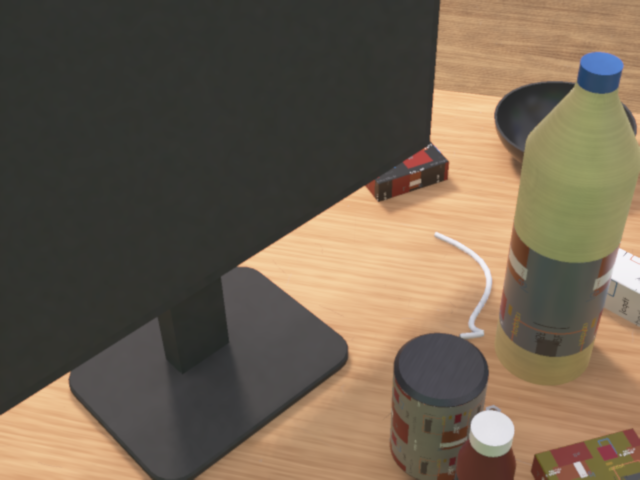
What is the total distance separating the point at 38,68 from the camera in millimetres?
589

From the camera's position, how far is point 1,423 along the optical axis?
0.85 meters

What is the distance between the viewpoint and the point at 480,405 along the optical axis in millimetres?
743

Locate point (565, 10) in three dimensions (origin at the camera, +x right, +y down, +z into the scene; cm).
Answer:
(67.8, -63.3, 264.9)

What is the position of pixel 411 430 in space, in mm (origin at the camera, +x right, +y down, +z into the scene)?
(72, 150, 753)

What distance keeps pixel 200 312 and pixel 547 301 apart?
0.30 metres

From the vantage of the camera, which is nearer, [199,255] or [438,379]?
[438,379]

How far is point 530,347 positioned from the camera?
839mm

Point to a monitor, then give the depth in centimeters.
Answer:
(183, 196), 73.8 centimeters

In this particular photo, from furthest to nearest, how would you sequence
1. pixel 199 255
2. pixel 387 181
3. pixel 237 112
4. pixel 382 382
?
pixel 387 181, pixel 382 382, pixel 199 255, pixel 237 112

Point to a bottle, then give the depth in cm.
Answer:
[567, 228], 73.7 cm

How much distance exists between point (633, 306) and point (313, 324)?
0.992 feet

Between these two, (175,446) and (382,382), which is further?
(382,382)

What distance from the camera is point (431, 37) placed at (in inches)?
33.87

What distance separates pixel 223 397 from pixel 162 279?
141 mm

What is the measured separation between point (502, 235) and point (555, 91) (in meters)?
0.23

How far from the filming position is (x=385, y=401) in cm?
85.6

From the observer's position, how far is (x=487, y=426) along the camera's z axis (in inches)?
26.49

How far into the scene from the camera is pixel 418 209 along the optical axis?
3.428 feet
